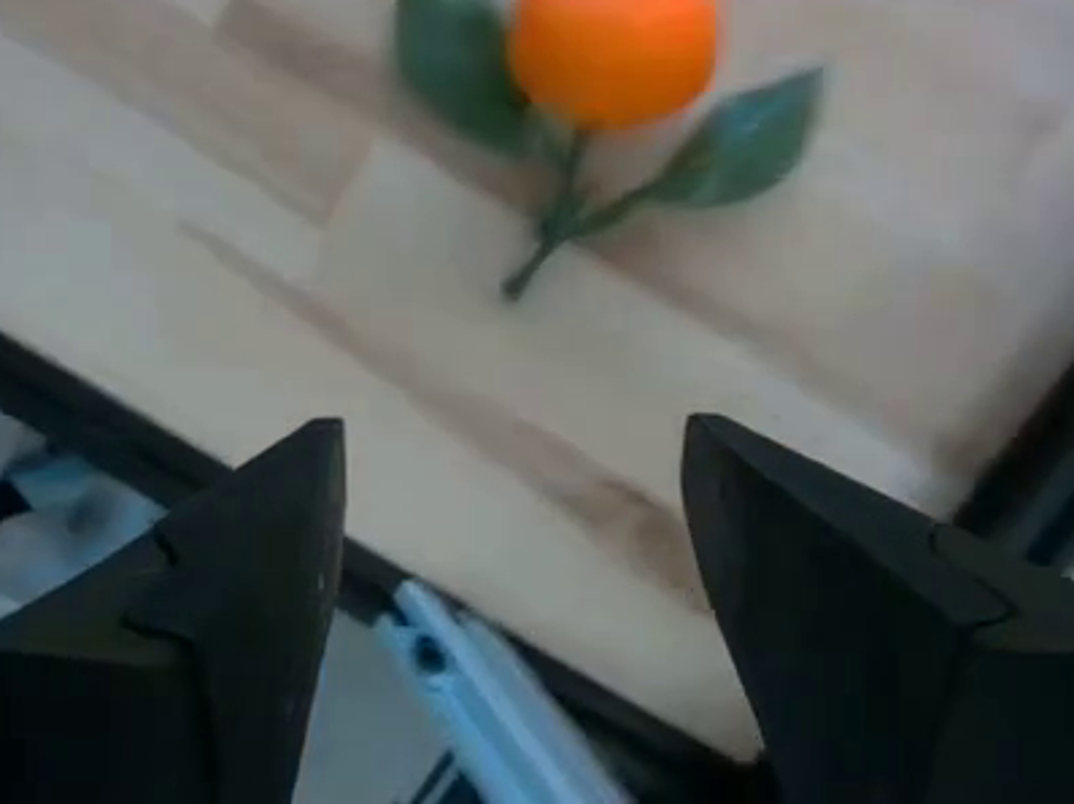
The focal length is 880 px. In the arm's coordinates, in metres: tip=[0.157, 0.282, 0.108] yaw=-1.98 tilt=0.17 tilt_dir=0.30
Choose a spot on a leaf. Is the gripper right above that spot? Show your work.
Leaf: at (451, 66)
Where the gripper would land: (544, 283)
Error right in the picture ~ -0.023 m
Error up in the picture ~ 0.052 m
Picture right, in the arm's axes = (cos(yaw), sin(yaw)) = (cos(-1.98), sin(-1.98)) = (-0.398, -0.917)
Picture up, in the arm's axes = (-sin(yaw), cos(yaw)) = (0.917, -0.398)
Move = error right * picture right + error up * picture up = -0.023 * (-0.398, -0.917) + 0.052 * (0.917, -0.398) = (0.057, 0.000) m
New position = tip + move = (0.157, 0.282) + (0.057, 0.000) = (0.214, 0.282) m
Length of the move = sqrt(0.057**2 + 0.000**2) = 0.057 m
Lined up (within 0.02 m)? 0.057 >= 0.02, so no
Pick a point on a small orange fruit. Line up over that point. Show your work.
Small orange fruit: at (613, 25)
Where the gripper would land: (544, 283)
Error right in the picture ~ 0.012 m
Error up in the picture ~ 0.058 m
Picture right, in the arm's axes = (cos(yaw), sin(yaw)) = (cos(-1.98), sin(-1.98)) = (-0.398, -0.917)
Picture up, in the arm's axes = (-sin(yaw), cos(yaw)) = (0.917, -0.398)
Move = error right * picture right + error up * picture up = 0.012 * (-0.398, -0.917) + 0.058 * (0.917, -0.398) = (0.048, -0.034) m
New position = tip + move = (0.157, 0.282) + (0.048, -0.034) = (0.205, 0.248) m
Length of the move = sqrt(0.048**2 + (-0.034)**2) = 0.059 m
Lined up already (within 0.02 m)? 0.059 >= 0.02, so no
